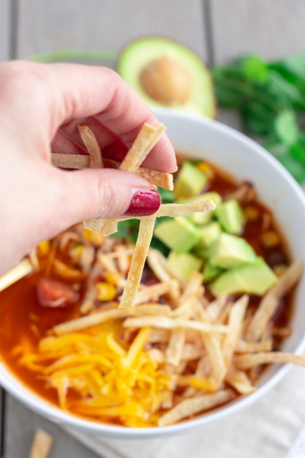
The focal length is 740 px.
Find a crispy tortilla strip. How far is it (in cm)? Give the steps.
Pixel: (113, 164)
Edge pixels: (52, 156), (173, 180)
Size in pixels = sqrt((173 - 52)^2 + (180 - 156)^2) = 123 px
Actual size ≈ 4.7 cm
Depth = focal length * actual size / size in pixels = 740 * 4.7 / 123 = 28.3 cm
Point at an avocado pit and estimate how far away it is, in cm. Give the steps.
Pixel: (166, 81)
Edge pixels: (144, 68), (190, 94)
Size in pixels = sqrt((190 - 144)^2 + (94 - 68)^2) = 53 px
Actual size ≈ 3.2 cm
Depth = focal length * actual size / size in pixels = 740 * 3.2 / 53 = 44.7 cm
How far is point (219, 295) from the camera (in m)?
0.385
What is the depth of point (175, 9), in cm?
51.7
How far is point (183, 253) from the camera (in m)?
0.394
